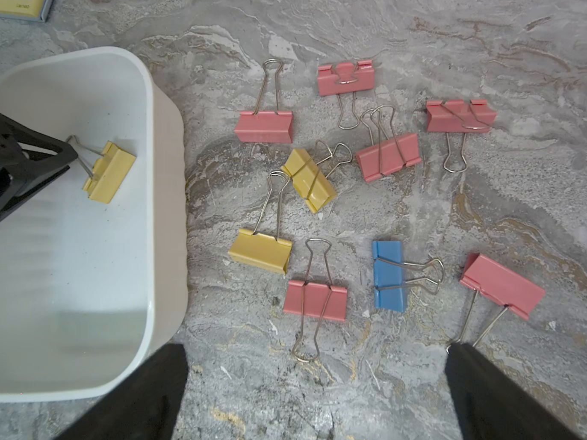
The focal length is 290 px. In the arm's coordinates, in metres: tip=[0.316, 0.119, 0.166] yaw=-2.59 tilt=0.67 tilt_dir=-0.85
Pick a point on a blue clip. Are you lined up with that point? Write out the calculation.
Blue clip: at (390, 299)
Where the gripper would land if lowered straight down: (343, 297)
Offset right in the image ≈ 0.038 m
Offset up in the image ≈ 0.000 m
Image right, in the arm's axes = (cos(yaw), sin(yaw)) = (cos(-2.59), sin(-2.59)) = (-0.852, -0.524)
Image up, in the arm's axes = (-sin(yaw), cos(yaw)) = (0.524, -0.852)
Move = offset right · image right + offset up · image up = 0.038 · (-0.852, -0.524) + 0.000 · (0.524, -0.852) = (-0.032, -0.020) m
Target = tip + move = (0.316, 0.119) + (-0.032, -0.020) = (0.284, 0.099) m
Distance to move = √((-0.032)² + (-0.020)²) = 0.038 m
Lined up (within 0.02 m)? 0.038 ≥ 0.02, so no
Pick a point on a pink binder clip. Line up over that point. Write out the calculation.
Pink binder clip: at (262, 126)
Where the gripper would land if lowered straight down: (343, 297)
Offset right in the image ≈ -0.072 m
Offset up in the image ≈ 0.139 m
Image right, in the arm's axes = (cos(yaw), sin(yaw)) = (cos(-2.59), sin(-2.59)) = (-0.852, -0.524)
Image up, in the arm's axes = (-sin(yaw), cos(yaw)) = (0.524, -0.852)
Move = offset right · image right + offset up · image up = -0.072 · (-0.852, -0.524) + 0.139 · (0.524, -0.852) = (0.134, -0.081) m
Target = tip + move = (0.316, 0.119) + (0.134, -0.081) = (0.450, 0.038) m
Distance to move = √(0.134² + (-0.081)²) = 0.157 m
Lined up before the move (within 0.02 m)? 0.157 ≥ 0.02, so no
